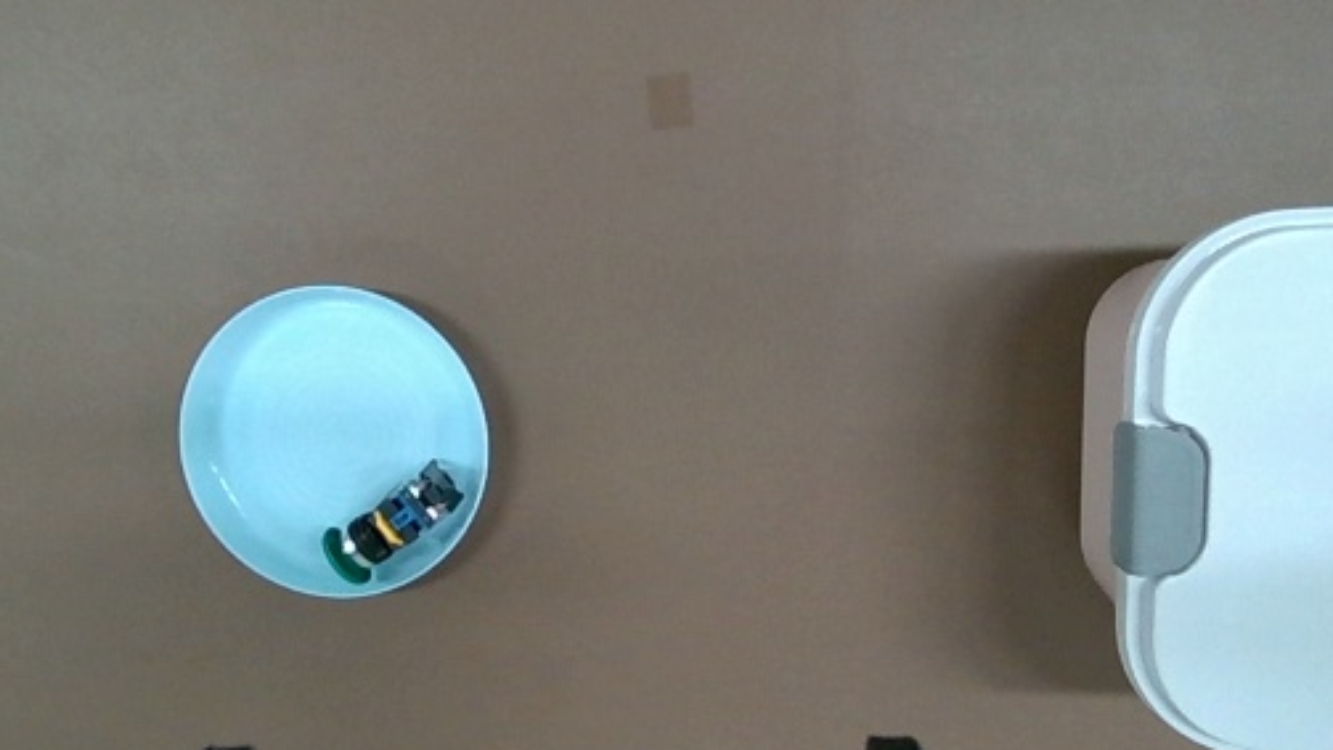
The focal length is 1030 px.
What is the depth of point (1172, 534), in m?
0.43
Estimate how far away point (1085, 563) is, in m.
0.59
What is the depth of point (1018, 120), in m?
0.56
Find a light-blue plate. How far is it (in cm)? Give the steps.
Location: (327, 390)
Opposite edges: (335, 287), (335, 597)
Apparent span = 597 - 287 = 310 px
Real span ≈ 18.1 cm
Distance = focal length * real span / apparent span = 1030 * 18.1 / 310 = 60.1 cm
